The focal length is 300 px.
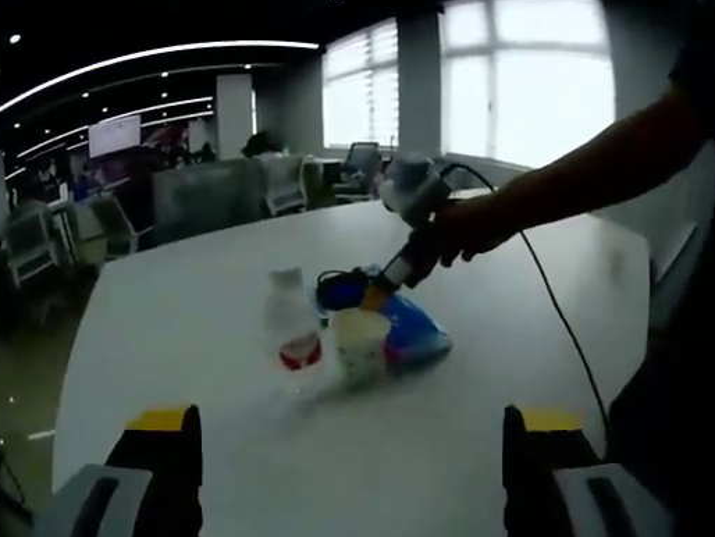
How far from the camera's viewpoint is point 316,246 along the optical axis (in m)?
0.786

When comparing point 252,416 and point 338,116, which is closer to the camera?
point 252,416

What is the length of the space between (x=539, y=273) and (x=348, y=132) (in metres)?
3.833

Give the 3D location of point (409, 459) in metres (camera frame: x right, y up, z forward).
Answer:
(0.053, -0.202, 0.262)

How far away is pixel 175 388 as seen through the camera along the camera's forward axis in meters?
0.352

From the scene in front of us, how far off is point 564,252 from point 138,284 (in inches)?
46.87

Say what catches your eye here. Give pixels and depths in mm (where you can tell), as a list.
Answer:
- cable (557, 308)
- cup (362, 344): 347 mm
- bottle (291, 317): 299 mm

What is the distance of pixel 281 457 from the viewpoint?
271mm

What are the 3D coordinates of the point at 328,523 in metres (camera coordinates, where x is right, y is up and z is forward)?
(-0.030, -0.240, 0.200)

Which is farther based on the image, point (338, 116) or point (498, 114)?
point (338, 116)

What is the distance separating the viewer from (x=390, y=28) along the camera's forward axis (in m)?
2.633

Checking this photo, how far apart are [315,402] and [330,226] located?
0.658 m

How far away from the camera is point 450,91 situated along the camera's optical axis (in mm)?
2392

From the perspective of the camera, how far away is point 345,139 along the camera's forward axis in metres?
3.965

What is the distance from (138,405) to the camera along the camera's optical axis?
0.314m

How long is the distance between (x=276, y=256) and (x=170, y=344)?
0.367m

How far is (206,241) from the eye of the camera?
0.905m

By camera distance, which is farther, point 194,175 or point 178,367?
point 194,175
